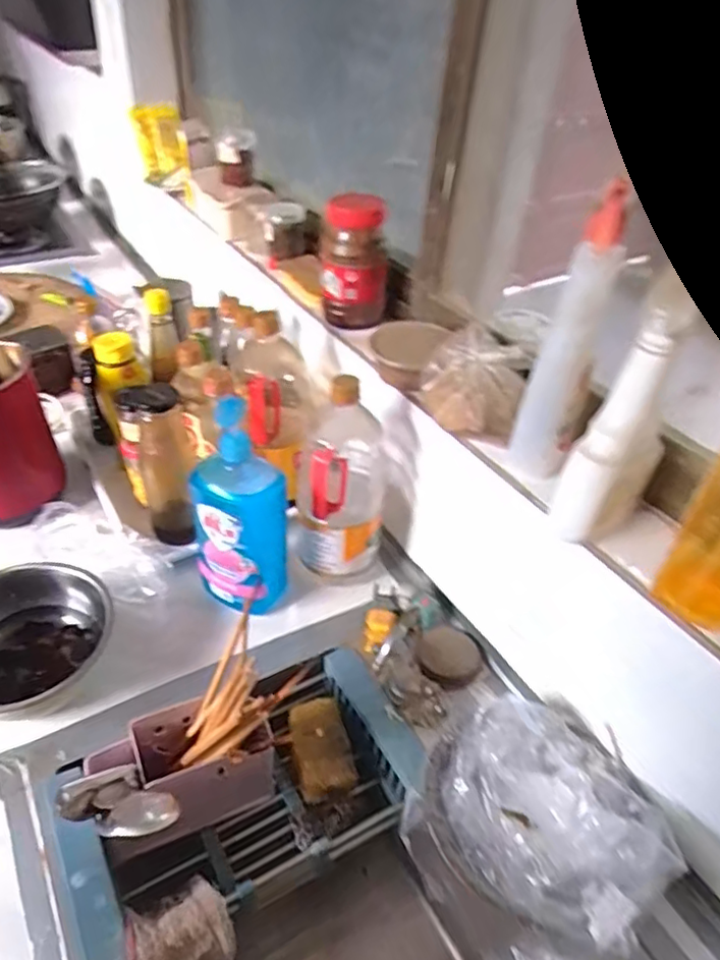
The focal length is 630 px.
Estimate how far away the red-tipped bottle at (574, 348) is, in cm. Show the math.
Edges: (616, 180), (530, 479)
Actual span: about 27.7 cm
Apparent span = sqrt((616 - 530)^2 + (479 - 180)^2) = 311 px
Depth = focal length * actual span / apparent span = 630 * 27.7 / 311 = 56.1 cm
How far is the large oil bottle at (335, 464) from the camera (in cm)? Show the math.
Edges: (348, 375), (335, 578)
Actual span: about 25.9 cm
Apparent span = sqrt((348 - 335)^2 + (578 - 375)^2) = 203 px
Depth = focal length * actual span / apparent span = 630 * 25.9 / 203 = 80.4 cm
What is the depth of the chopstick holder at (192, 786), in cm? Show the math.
Edges: (105, 842), (274, 772)
Actual span: about 19.8 cm
Apparent span = sqrt((274 - 105)^2 + (842 - 772)^2) = 183 px
Depth = focal length * actual span / apparent span = 630 * 19.8 / 183 = 68.2 cm
